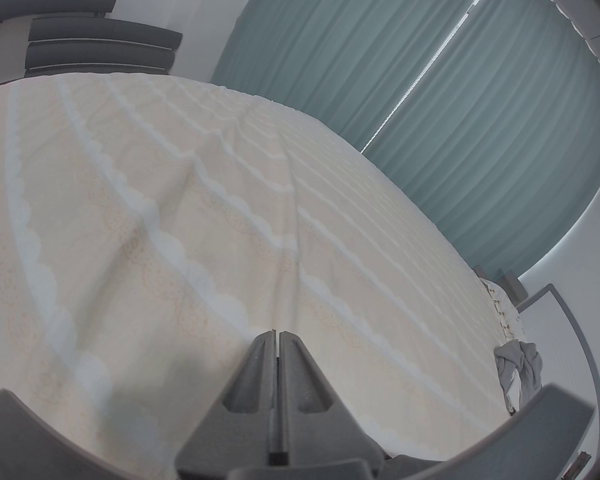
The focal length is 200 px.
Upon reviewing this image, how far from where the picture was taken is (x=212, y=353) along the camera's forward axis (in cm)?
8.9

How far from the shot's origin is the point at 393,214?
49.3 cm

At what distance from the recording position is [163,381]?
0.066 metres

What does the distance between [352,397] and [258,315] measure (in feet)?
0.303

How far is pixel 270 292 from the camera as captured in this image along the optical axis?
134 mm

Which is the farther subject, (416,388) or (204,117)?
(204,117)

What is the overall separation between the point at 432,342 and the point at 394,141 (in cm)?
138.2

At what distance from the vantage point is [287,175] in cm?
25.6

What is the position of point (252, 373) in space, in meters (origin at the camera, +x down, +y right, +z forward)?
(0.050, -0.016, 0.063)

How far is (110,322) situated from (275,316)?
0.096 metres

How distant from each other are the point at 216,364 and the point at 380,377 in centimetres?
13.5

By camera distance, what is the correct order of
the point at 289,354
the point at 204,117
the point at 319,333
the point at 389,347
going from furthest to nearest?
the point at 204,117 > the point at 389,347 > the point at 319,333 > the point at 289,354

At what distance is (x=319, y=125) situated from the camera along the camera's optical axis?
0.896 meters

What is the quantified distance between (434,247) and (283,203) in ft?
1.968

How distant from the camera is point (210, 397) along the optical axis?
0.074 metres

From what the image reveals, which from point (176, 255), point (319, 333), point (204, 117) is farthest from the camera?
point (204, 117)

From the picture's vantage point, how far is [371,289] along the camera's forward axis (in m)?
0.213

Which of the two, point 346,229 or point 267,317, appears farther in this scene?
point 346,229

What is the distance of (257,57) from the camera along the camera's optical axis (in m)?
1.313

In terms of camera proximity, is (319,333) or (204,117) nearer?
(319,333)

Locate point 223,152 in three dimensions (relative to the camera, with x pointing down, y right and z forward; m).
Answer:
(-0.109, -0.093, 0.217)

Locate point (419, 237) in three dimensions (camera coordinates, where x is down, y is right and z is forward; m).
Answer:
(-0.006, 0.345, 0.525)

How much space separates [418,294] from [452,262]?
21.85 inches
